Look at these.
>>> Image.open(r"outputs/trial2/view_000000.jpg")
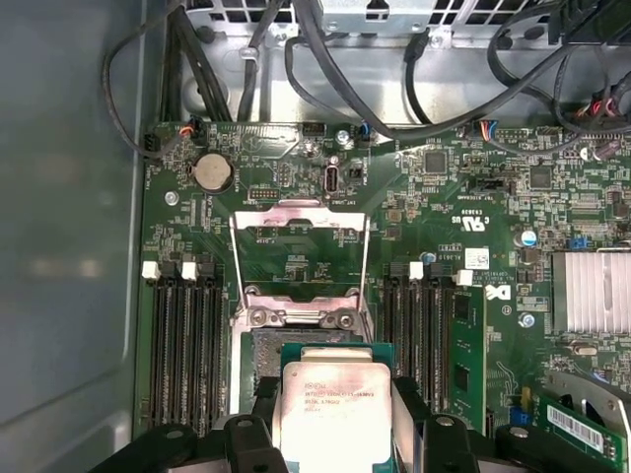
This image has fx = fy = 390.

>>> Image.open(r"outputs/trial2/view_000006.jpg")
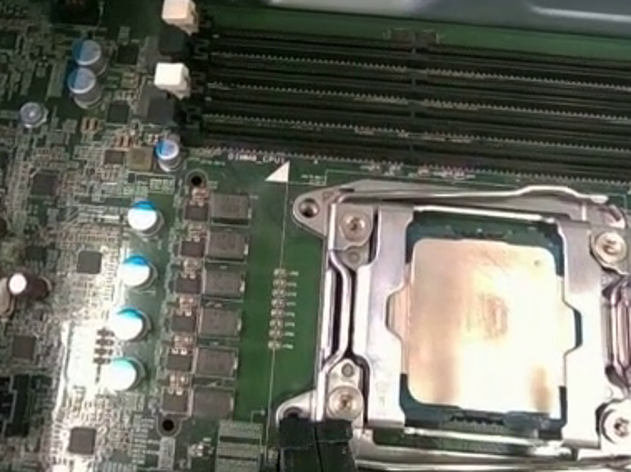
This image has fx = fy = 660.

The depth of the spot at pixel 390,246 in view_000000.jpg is 213 millimeters.
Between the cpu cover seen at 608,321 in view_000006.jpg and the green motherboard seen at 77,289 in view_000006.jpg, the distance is 141 millimeters.
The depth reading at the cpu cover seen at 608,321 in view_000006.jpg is 179 millimeters.
